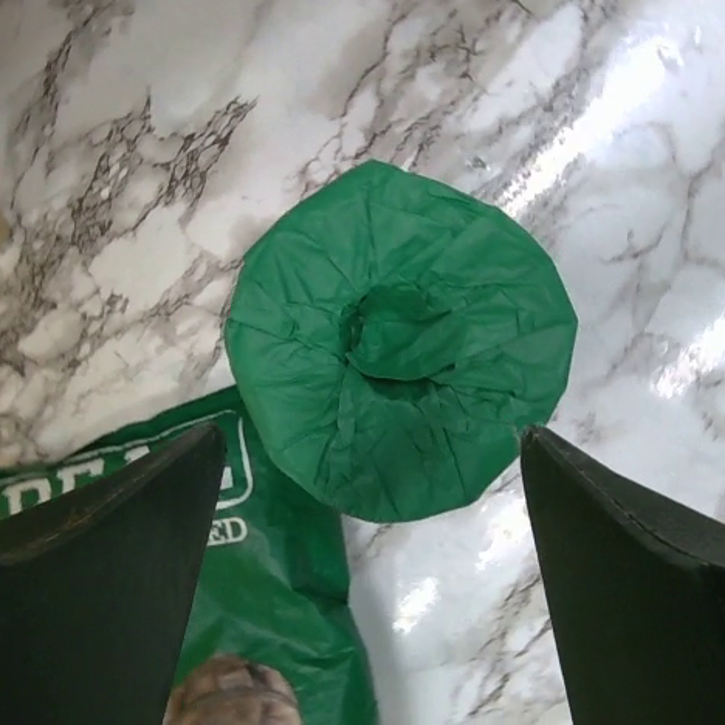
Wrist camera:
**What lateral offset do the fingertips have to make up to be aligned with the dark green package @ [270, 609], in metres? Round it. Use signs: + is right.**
-0.05

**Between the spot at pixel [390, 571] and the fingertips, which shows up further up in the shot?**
the fingertips

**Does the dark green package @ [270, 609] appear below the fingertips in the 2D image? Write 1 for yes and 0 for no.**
1

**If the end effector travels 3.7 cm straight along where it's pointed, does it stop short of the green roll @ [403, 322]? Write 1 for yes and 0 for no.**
1

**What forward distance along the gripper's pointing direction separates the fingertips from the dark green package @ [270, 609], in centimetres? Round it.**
1

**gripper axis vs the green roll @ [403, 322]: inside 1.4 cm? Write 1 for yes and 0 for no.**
0

